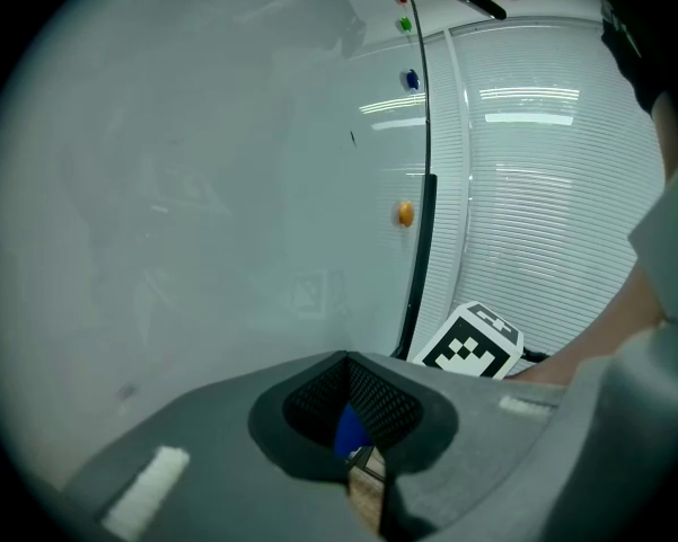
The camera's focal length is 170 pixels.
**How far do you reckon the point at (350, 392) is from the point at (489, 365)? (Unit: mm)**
about 116mm

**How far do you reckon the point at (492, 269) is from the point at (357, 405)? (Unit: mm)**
about 914mm

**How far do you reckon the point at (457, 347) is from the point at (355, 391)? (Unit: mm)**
about 101mm

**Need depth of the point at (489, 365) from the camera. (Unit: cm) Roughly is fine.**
about 10cm

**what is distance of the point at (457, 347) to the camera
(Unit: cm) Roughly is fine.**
about 13cm

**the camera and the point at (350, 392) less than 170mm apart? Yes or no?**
yes

